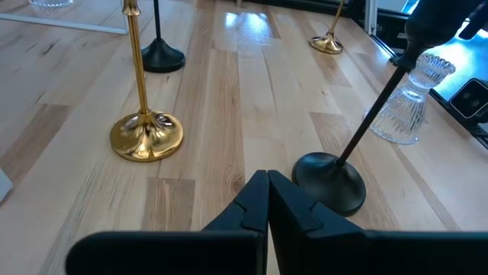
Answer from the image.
Q1. If I poke the gold candle stick holder seen at 146,134 on its right side, will it slide toward the centre of the photo?
(A) no
(B) yes
A1. (A)

Q2. Which border of the frame, right or left, lies furthest from the black holder seen at 163,59?
(A) left
(B) right
A2. (B)

